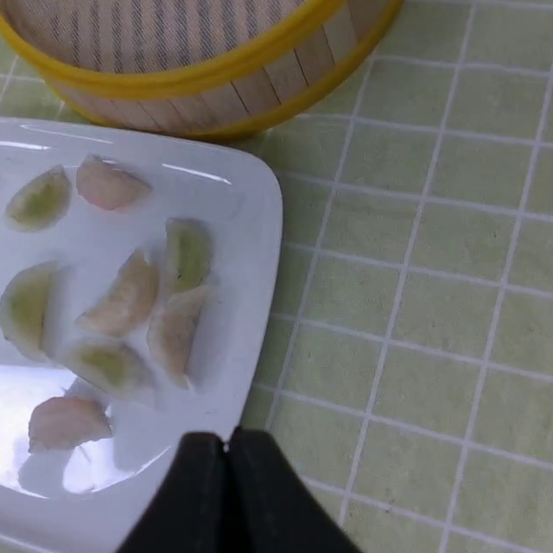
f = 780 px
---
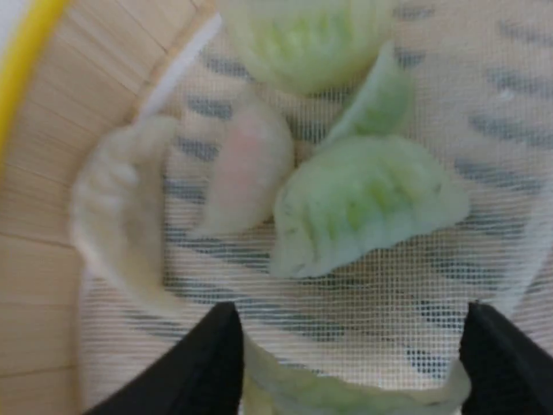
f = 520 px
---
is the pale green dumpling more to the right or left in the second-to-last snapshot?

left

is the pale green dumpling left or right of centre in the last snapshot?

right

